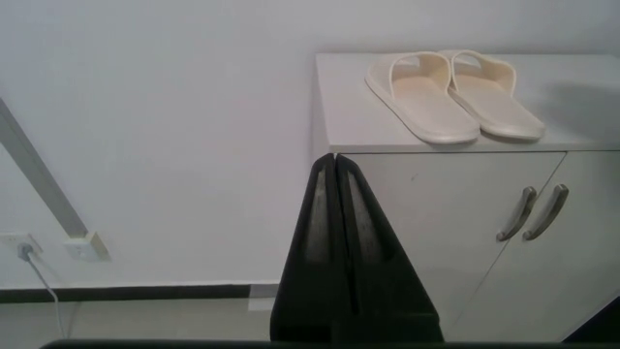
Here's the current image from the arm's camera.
dist the surface at (603, 31) to the surface at (138, 70): 74.9 centimeters
more distant of the surface at (593, 317) / the surface at (542, 239): the surface at (593, 317)
further back: the surface at (166, 280) or the surface at (77, 87): the surface at (166, 280)
distance camera to the surface at (603, 31): 50.0 centimeters
measured depth of the surface at (371, 101): 34.7 centimeters
d(the surface at (371, 101), the surface at (77, 87)): 46.4 centimeters
camera depth of the surface at (138, 70): 48.6 centimeters
